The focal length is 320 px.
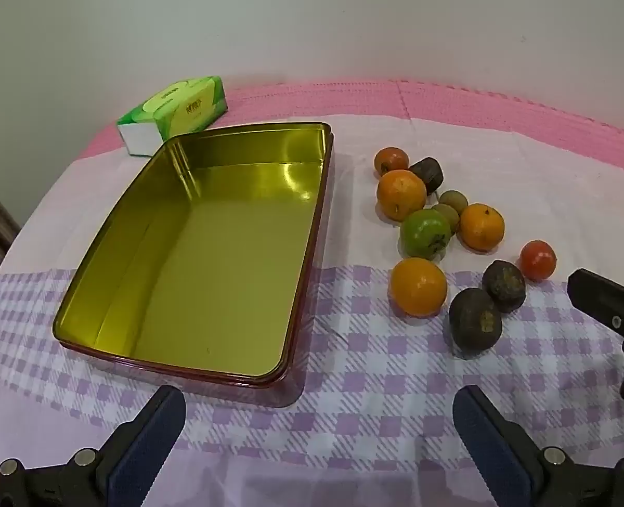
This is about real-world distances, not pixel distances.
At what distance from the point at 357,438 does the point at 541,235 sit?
0.239m

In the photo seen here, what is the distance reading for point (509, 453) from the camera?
5.9 cm

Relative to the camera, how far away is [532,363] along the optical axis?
17.0 centimetres

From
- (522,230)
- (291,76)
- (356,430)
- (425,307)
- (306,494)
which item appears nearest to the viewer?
(306,494)

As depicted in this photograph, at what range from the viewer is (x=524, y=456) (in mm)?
56

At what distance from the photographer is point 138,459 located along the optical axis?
2.55 inches

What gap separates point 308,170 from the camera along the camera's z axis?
12.16 inches

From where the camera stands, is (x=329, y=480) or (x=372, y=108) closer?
(x=329, y=480)

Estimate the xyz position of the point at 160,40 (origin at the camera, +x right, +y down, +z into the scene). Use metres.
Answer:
(-0.265, -0.388, 0.431)

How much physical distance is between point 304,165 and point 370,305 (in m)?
0.163

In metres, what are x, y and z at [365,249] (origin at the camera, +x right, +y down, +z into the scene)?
(0.041, -0.004, 0.244)

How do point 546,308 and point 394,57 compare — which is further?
point 394,57

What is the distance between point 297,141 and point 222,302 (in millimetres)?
164

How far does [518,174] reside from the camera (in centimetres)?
29.8

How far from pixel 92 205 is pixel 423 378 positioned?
1.356 ft

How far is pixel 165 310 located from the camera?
0.739ft

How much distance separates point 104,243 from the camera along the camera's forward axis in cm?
22.5

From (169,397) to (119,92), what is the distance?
658mm

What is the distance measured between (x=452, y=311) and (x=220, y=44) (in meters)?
0.534

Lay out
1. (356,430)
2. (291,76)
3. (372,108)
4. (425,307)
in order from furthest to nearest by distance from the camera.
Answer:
(291,76)
(372,108)
(425,307)
(356,430)

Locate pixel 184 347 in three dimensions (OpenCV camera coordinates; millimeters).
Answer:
(-89, 63, 204)

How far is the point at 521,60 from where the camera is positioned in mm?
388
